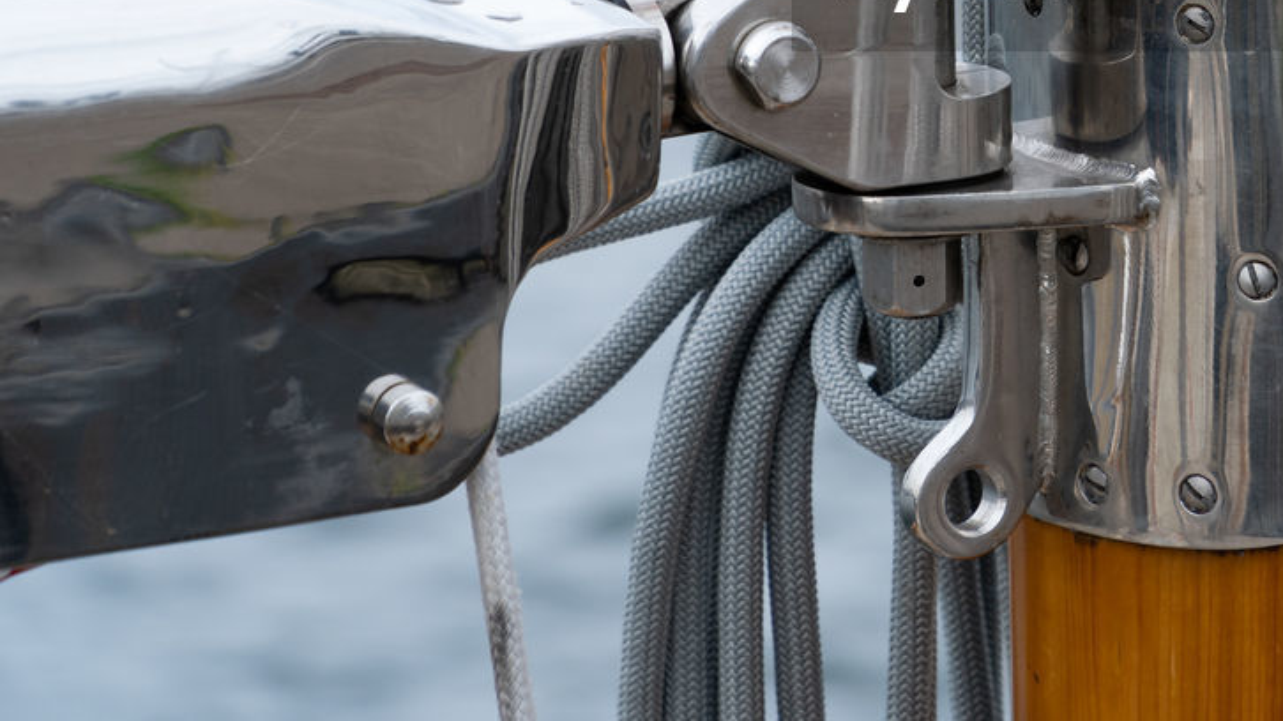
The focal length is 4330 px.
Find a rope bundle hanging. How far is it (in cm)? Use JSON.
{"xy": [753, 469], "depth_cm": 102.8}
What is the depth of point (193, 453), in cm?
80.3
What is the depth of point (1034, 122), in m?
0.934
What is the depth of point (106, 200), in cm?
78.9
